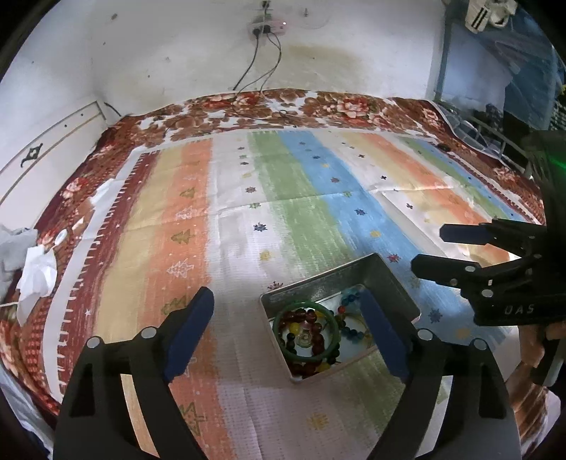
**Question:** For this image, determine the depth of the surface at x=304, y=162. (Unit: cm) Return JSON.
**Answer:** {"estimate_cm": 54.0}

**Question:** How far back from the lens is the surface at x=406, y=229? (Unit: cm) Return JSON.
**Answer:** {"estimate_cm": 37.0}

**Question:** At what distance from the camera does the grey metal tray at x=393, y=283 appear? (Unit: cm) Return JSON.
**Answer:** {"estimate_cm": 21.3}

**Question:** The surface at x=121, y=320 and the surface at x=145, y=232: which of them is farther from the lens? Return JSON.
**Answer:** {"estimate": "surface at x=145, y=232"}

